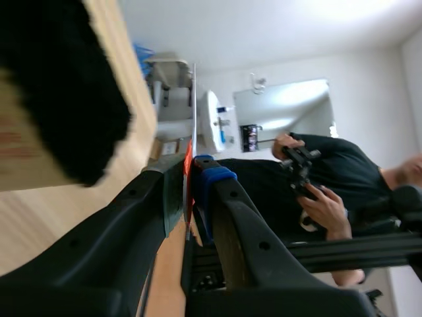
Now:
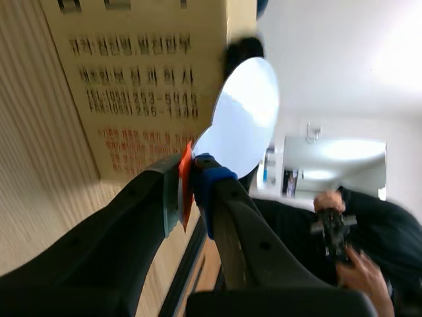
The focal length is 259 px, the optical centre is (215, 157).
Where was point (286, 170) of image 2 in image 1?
[242, 126]
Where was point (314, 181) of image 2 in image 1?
[271, 130]
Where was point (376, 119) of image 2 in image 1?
[315, 59]
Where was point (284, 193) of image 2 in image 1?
[246, 148]
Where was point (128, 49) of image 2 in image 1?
out of view
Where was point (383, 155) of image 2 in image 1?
[326, 93]
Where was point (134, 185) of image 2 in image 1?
on the gripper
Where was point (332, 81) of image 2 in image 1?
[266, 27]
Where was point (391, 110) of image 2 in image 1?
[326, 47]
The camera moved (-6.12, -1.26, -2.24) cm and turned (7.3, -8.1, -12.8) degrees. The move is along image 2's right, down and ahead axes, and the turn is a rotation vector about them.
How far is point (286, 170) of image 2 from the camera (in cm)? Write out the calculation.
Match in image 1: (242, 126)
Lens distortion: small
Corrected for the turn = (242, 126) rotated by (-7.3, 8.1, 12.8) degrees = (282, 170)
Parallax in x = 282 − 286 = -4 px, too small to triangulate
Depth ≈ 287.9 cm
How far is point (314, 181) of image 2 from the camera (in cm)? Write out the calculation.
Match in image 1: (271, 130)
Lens distortion: small
Corrected for the turn = (271, 130) rotated by (-7.3, 8.1, 12.8) degrees = (312, 180)
Parallax in x = 312 − 314 = -2 px, too small to triangulate
Depth ≈ 286.0 cm
